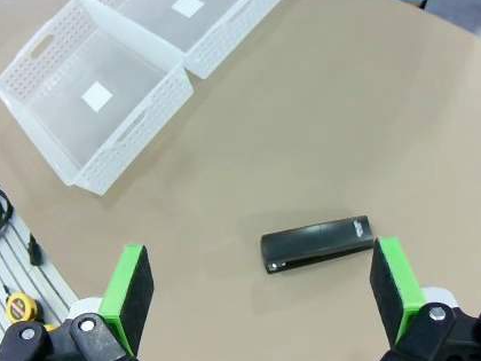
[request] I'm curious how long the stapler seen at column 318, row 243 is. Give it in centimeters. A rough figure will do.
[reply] Best guess, 11 centimeters.
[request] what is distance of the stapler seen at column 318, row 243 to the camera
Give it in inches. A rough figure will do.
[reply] Roughly 16 inches.
